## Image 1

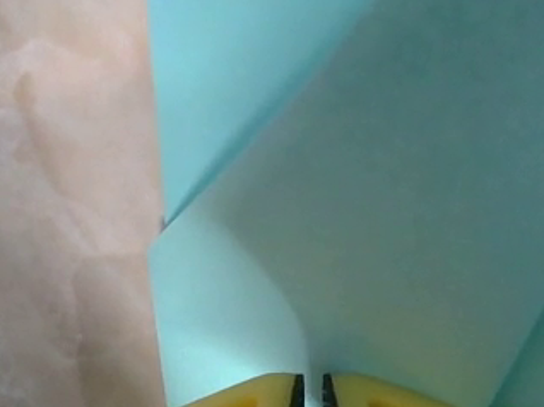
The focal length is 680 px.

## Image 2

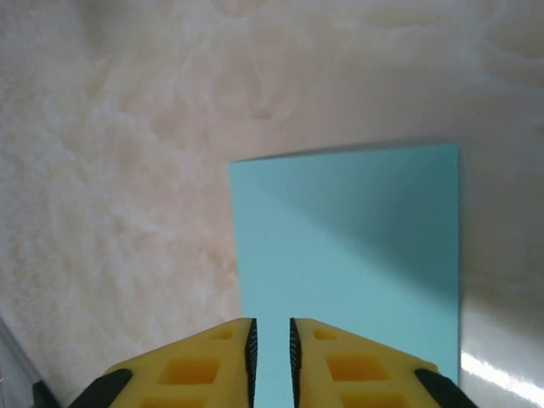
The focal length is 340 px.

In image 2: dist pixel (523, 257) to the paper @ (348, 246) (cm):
5.2
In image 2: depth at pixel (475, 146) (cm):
9.3
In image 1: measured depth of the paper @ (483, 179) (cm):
7.0
